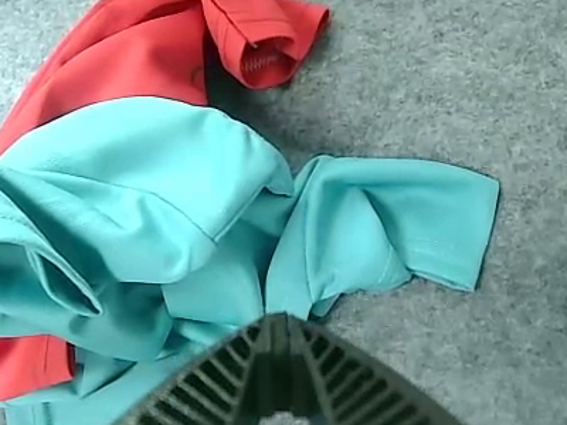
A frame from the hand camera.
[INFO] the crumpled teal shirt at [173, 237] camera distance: 24.2 cm.
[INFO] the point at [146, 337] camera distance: 28.5 cm.
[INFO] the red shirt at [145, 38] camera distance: 29.3 cm.
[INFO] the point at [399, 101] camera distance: 33.0 cm.
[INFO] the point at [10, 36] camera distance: 41.8 cm.
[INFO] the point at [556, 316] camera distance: 27.4 cm.
